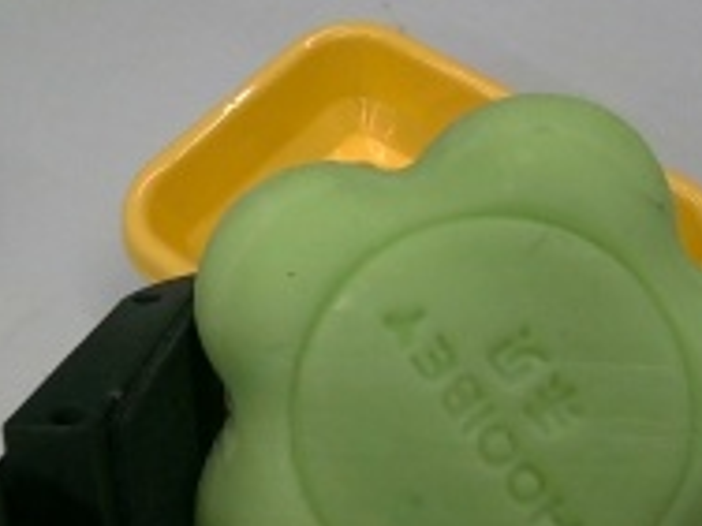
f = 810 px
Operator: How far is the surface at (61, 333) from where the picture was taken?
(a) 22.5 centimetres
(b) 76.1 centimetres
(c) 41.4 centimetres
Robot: (a)
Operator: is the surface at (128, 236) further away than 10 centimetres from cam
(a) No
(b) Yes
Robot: (b)
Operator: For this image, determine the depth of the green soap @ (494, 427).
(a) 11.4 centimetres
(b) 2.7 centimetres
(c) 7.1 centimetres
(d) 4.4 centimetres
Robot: (c)
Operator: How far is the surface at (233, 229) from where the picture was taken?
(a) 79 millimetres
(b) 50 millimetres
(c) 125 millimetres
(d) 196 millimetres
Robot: (a)
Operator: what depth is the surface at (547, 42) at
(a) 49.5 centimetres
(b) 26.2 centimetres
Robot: (b)
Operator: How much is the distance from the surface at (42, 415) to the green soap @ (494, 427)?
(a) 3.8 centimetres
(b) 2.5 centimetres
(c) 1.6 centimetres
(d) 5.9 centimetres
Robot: (a)
